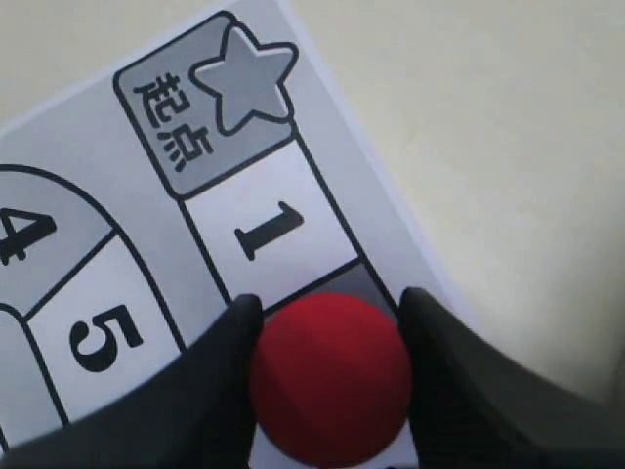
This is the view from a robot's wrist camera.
### Is the gap between the camera and the spot at pixel (133, 63) smaller than 0.4 m? Format: JSON
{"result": true}

### The spot at pixel (557, 219): more than 0.2 m from the lens or not? Format: JSON
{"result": false}

### depth of the spot at pixel (337, 391)
Give it in m. Format: JSON
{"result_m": 0.099}

### Please report the distance between the lens and the spot at pixel (164, 32). Give it in m. Format: JSON
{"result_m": 0.167}

### Estimate depth: the spot at pixel (410, 61). Give it in m. Format: JSON
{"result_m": 0.162}

